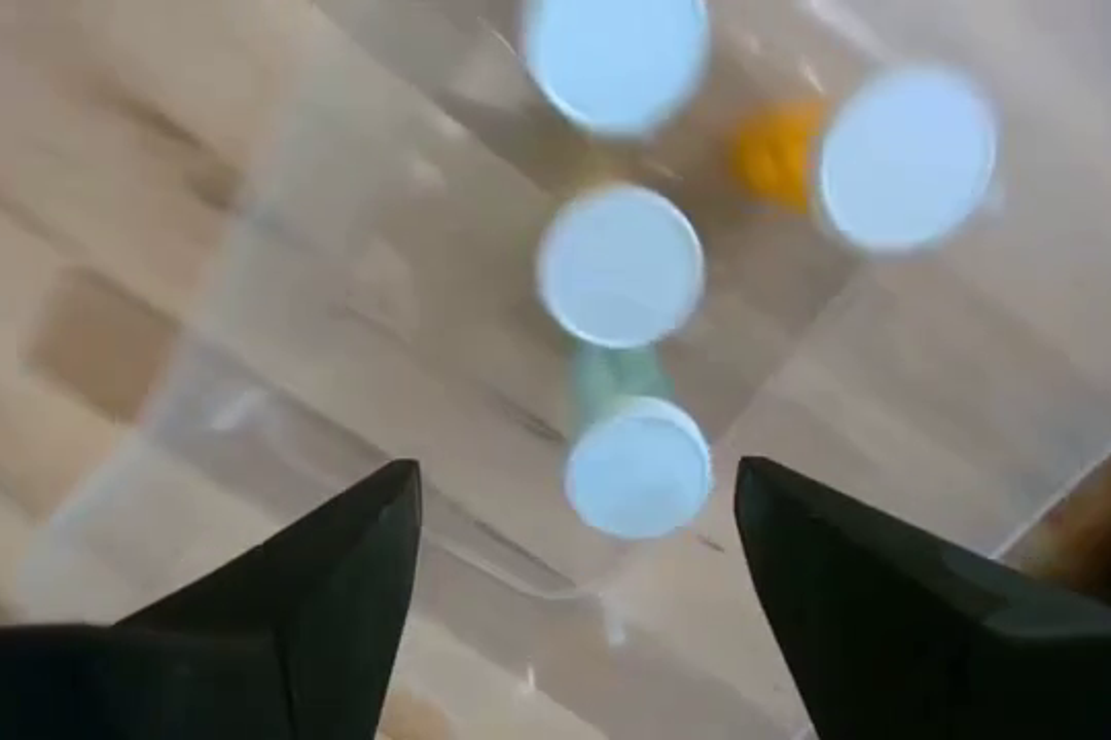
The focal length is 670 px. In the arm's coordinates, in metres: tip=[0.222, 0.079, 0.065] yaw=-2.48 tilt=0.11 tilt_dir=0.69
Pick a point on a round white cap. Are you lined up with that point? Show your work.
Round white cap: at (618, 52)
Where the gripper would land: (594, 338)
Offset right in the picture ≈ 0.002 m
Offset up in the picture ≈ 0.064 m
Picture right, in the arm's axes = (cos(yaw), sin(yaw)) = (cos(-2.48), sin(-2.48)) = (-0.789, -0.614)
Picture up, in the arm's axes = (-sin(yaw), cos(yaw)) = (0.614, -0.789)
Move = offset right × picture right + offset up × picture up = 0.002 × (-0.789, -0.614) + 0.064 × (0.614, -0.789) = (0.038, -0.052) m
Goal = tip + move = (0.222, 0.079) + (0.038, -0.052) = (0.260, 0.027) m
Distance to move = √(0.038² + (-0.052)²) = 0.064 m
Lined up (within 0.02 m)? 0.064 ≥ 0.02, so no
